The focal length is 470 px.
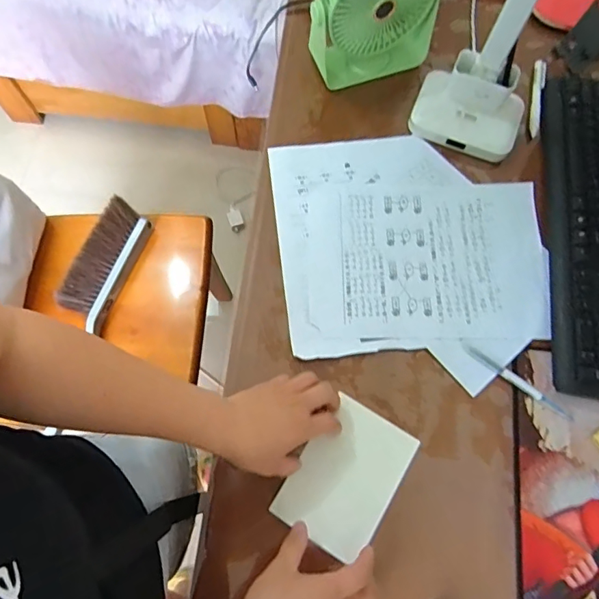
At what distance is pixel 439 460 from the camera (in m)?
0.514

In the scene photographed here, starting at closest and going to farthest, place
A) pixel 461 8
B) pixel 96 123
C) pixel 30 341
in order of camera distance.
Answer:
pixel 30 341
pixel 461 8
pixel 96 123

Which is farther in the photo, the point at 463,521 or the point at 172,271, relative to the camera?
the point at 172,271

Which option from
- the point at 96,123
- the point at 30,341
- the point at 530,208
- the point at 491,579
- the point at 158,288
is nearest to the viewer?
the point at 30,341

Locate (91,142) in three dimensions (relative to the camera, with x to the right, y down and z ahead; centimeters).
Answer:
(-69.2, -52.3, 158.0)

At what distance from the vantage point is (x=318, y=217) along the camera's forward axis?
0.611 metres

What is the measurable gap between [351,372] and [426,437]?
0.354ft

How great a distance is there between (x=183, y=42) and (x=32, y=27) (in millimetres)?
361

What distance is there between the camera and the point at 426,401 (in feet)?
1.762

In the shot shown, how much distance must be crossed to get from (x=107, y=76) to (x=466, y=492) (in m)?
1.310

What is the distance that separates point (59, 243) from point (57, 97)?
29.46 inches

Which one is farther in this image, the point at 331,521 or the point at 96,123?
the point at 96,123

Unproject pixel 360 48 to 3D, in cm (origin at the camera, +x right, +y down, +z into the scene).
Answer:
(8.4, -34.8, 65.8)

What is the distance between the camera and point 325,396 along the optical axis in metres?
0.491

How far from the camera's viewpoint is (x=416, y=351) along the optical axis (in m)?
0.555

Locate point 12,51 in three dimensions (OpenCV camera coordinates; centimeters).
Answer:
(-72.8, -62.9, 120.2)

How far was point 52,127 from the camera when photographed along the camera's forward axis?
154.2 centimetres

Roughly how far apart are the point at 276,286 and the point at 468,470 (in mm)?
299

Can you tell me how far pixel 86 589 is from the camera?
11.73 inches

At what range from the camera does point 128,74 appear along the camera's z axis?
1.252 meters

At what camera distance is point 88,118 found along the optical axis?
1.518 metres

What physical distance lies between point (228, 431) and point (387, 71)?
1.807 feet

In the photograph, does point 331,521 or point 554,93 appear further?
point 554,93
